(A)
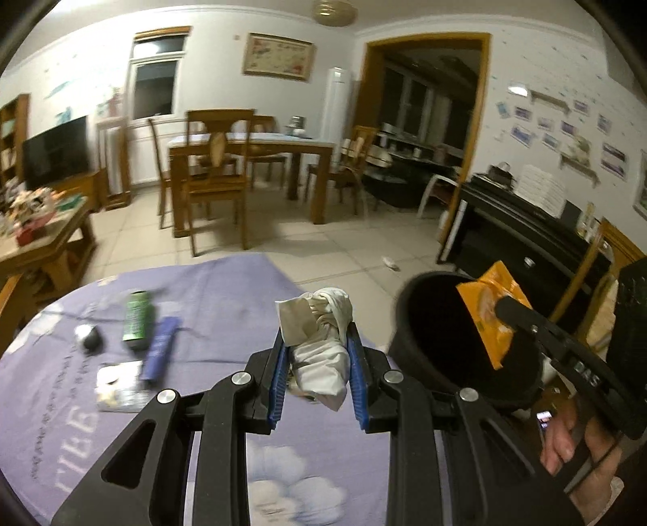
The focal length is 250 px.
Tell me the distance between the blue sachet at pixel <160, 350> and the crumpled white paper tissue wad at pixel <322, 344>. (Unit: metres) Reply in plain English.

roughly 0.194 metres

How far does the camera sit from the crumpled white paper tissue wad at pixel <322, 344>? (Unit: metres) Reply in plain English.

0.102 metres, roughly.

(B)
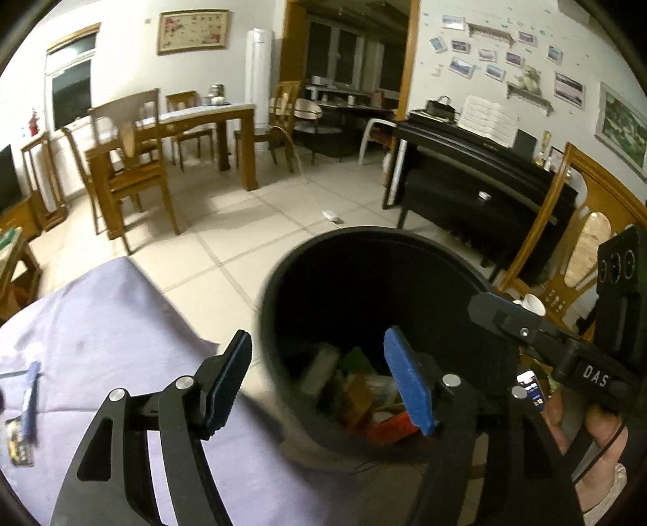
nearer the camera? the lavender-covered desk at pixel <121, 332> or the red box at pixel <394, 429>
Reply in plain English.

Should be the lavender-covered desk.

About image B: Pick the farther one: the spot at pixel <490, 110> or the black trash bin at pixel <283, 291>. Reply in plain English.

the spot at pixel <490, 110>

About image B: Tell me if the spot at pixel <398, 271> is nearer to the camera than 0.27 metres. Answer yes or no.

No

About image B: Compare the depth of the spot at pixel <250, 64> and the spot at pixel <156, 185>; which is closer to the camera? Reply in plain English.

The spot at pixel <156, 185>, by the look of it.

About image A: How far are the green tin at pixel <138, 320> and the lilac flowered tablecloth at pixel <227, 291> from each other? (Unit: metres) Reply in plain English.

roughly 0.121 metres

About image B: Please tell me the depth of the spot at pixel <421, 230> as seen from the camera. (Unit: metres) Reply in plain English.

Approximately 1.799 metres.

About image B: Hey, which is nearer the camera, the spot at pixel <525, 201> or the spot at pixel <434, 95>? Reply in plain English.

It's the spot at pixel <525, 201>.

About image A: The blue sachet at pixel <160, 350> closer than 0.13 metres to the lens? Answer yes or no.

No

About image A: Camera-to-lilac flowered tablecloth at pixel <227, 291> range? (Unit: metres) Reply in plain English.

Depth: 0.306 metres.

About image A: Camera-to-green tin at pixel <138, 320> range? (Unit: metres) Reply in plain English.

About 0.215 metres.

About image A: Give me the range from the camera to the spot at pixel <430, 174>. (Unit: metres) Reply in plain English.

Maybe 3.260 metres.

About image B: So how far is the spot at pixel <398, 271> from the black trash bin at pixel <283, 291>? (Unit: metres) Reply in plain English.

Just about 0.178 metres.

